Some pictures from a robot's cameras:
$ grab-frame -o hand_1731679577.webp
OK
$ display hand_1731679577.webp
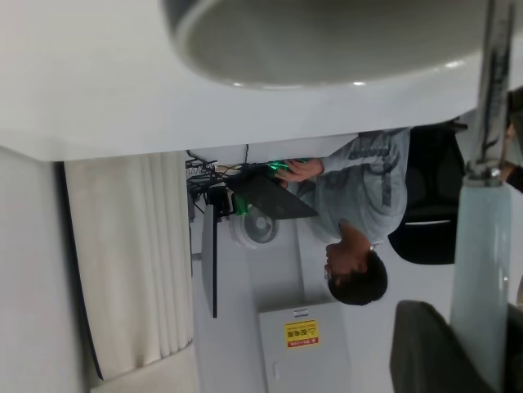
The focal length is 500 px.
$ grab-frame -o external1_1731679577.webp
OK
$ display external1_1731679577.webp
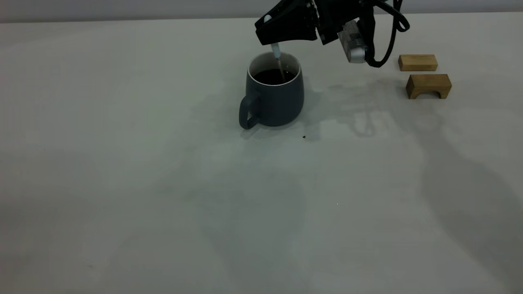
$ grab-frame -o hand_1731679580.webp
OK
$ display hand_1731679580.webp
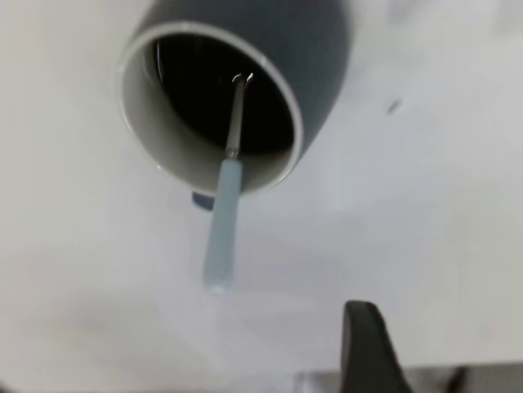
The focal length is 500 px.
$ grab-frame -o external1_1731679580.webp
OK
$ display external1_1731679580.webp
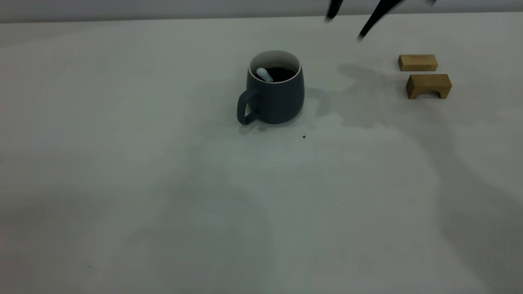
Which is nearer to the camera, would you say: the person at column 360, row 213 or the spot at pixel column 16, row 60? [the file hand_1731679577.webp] the spot at pixel column 16, row 60
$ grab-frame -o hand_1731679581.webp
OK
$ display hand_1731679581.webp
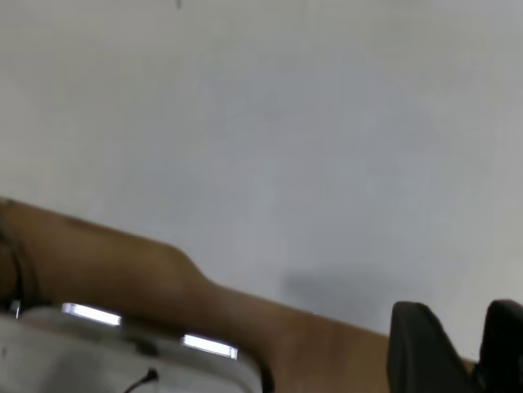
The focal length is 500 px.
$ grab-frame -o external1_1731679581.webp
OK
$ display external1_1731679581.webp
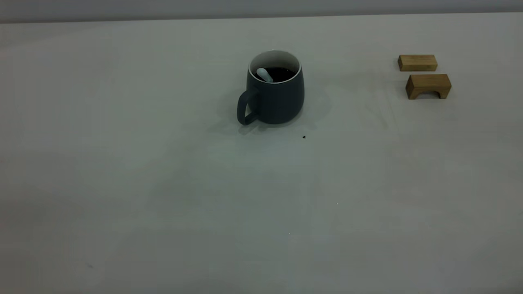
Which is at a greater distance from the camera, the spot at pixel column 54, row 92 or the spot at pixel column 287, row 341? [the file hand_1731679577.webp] the spot at pixel column 287, row 341
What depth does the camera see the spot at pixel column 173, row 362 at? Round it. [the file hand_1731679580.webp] 2 feet
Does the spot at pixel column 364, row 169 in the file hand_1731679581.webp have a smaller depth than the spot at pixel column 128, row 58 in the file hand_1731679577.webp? no
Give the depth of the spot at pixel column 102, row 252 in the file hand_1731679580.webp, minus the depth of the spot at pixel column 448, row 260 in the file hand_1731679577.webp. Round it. -6 feet
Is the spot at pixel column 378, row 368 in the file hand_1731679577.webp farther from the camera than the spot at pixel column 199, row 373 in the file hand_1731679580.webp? yes
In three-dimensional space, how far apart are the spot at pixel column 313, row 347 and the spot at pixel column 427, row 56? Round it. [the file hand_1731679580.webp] 1 foot
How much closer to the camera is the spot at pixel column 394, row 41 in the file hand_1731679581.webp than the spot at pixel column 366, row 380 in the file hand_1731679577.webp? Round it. 8 feet
